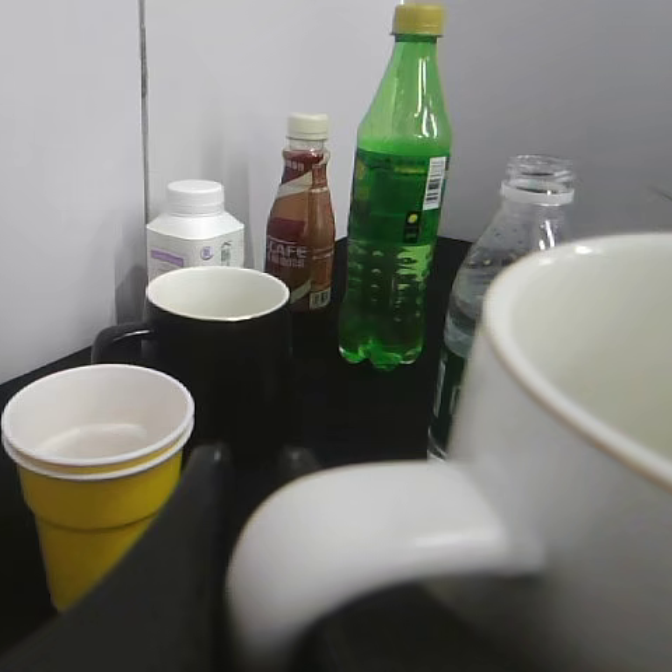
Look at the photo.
Input: In the photo, is the white jar located at (195, 234) further right or further left than the dark green label located at (396, 189)?
Output: left
Input: Versus the bright green soda bottle located at (402, 153), is the white jar located at (195, 234) further right or further left in the image?
Output: left
Input: Hey, can you tell me if the dark green label located at (396, 189) is narrower than 0.09 meters? (yes/no)
Output: Yes.
